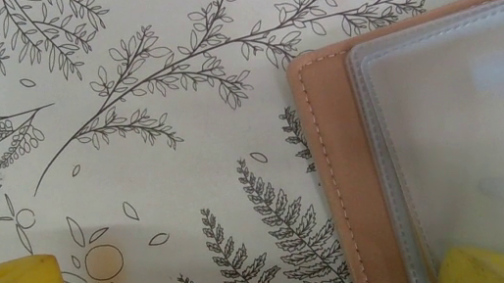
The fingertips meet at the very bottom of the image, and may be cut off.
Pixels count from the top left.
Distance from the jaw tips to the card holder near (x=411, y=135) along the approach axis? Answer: 0.021 meters
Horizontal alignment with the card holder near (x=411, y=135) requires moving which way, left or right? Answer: right
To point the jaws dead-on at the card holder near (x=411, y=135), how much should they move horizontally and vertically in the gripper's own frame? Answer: right by 0.043 meters, up by 0.027 meters
